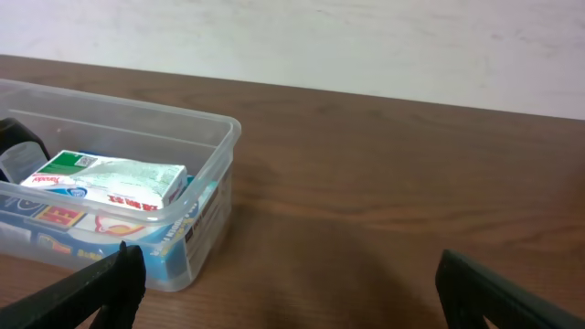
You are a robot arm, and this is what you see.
Input: How far ahead, along the approach direction, is the container @ 64,229 from the gripper fingers? I need it in inches.
Output: 4.3
Input: Left or right of the claw is the container @ 64,229?
Output: left
